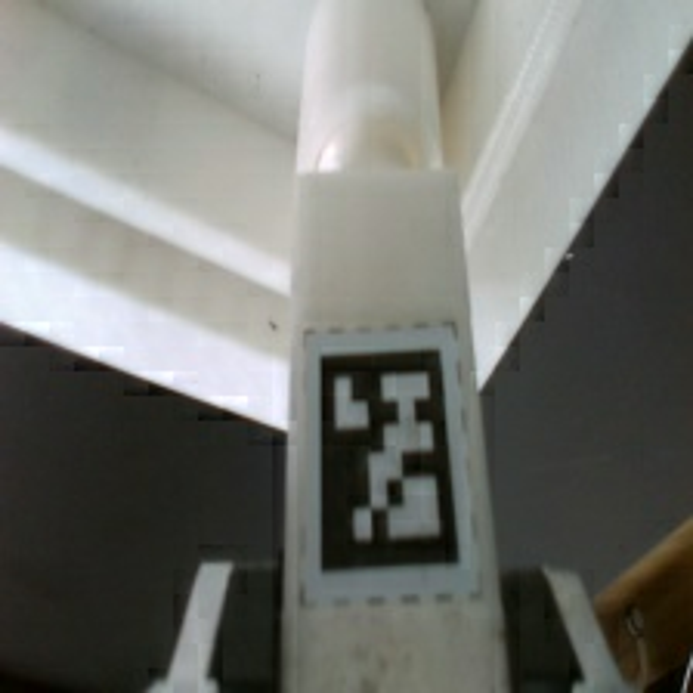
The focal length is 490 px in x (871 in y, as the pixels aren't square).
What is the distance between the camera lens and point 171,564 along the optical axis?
0.27 m

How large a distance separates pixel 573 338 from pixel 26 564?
29.4cm

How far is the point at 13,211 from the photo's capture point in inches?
4.90

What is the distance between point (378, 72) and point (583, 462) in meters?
0.16

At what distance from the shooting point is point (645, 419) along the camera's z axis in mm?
197

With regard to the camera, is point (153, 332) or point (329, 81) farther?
point (153, 332)

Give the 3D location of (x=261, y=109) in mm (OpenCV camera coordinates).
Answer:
(-24, -34, 129)

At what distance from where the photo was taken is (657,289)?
0.532ft

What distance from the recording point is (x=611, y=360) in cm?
18.0

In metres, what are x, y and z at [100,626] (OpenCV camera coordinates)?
(-0.165, 0.106, 0.323)

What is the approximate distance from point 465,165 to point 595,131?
0.03m

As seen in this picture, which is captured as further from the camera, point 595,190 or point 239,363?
point 239,363

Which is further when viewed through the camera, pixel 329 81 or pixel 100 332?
pixel 100 332

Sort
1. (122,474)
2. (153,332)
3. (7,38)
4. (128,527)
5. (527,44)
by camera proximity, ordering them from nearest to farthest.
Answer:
1. (527,44)
2. (7,38)
3. (153,332)
4. (122,474)
5. (128,527)

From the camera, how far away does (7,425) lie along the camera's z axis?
0.21m

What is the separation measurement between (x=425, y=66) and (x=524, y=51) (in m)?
0.02

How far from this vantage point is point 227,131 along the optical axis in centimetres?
12.7

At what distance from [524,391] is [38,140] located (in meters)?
0.16

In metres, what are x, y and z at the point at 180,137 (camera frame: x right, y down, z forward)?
(-0.042, -0.028, 0.121)

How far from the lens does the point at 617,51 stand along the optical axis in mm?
90

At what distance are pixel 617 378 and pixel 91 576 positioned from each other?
278mm

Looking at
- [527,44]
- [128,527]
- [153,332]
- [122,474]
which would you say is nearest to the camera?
[527,44]

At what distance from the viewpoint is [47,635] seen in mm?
333
